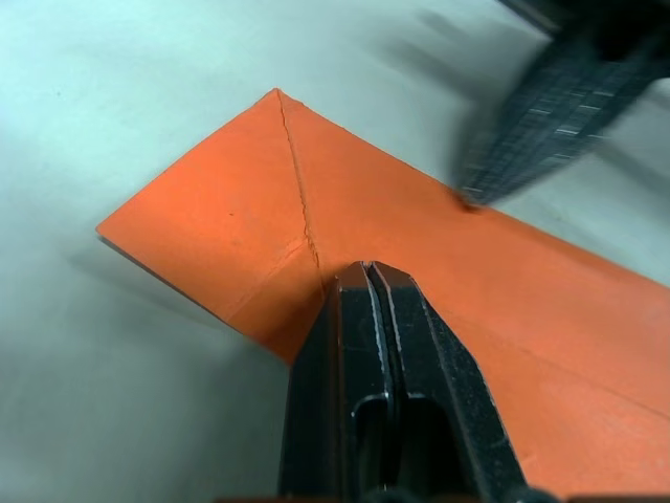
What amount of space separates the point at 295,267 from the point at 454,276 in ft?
0.13

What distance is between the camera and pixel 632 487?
87 mm

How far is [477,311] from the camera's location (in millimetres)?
103

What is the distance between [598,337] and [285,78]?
0.388 feet

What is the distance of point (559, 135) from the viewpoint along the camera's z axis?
0.11 m

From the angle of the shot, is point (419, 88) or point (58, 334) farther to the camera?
point (419, 88)

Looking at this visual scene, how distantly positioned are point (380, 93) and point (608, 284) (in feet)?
0.30

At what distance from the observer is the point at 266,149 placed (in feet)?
0.38

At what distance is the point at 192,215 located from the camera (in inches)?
3.98

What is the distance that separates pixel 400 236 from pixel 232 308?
46mm

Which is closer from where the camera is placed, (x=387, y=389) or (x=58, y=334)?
(x=387, y=389)

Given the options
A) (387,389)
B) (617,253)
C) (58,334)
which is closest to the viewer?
(387,389)

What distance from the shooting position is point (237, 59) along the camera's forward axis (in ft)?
0.44

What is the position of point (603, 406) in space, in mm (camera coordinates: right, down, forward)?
(63, 36, 95)

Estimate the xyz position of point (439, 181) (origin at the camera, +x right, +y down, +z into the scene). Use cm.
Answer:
(3.2, -2.1, 12.8)

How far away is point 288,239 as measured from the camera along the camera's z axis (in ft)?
0.34

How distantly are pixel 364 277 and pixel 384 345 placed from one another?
1.8cm

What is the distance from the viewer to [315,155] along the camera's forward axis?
11.9cm

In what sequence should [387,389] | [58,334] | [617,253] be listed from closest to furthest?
[387,389], [58,334], [617,253]

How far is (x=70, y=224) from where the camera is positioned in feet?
0.37

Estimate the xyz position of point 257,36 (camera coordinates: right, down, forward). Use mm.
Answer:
(-27, -75, 143)
